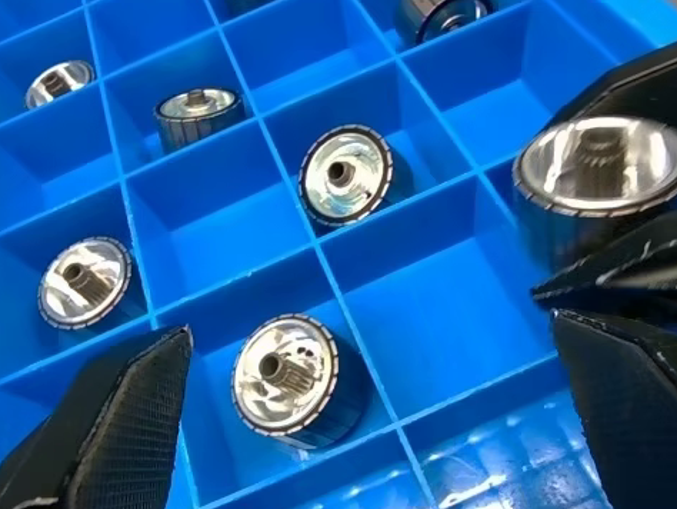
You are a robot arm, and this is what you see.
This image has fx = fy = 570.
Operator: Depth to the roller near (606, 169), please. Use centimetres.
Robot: It's about 12.5cm away.
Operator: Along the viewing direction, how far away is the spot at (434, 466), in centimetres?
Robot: About 15.5cm from the camera.
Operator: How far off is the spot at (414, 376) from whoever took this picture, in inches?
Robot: Looks like 6.8in.
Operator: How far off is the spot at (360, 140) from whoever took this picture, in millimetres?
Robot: The depth is 187mm.
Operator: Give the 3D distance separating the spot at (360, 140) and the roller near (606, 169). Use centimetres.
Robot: Somewhere around 8.3cm.
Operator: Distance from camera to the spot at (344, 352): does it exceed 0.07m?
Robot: yes
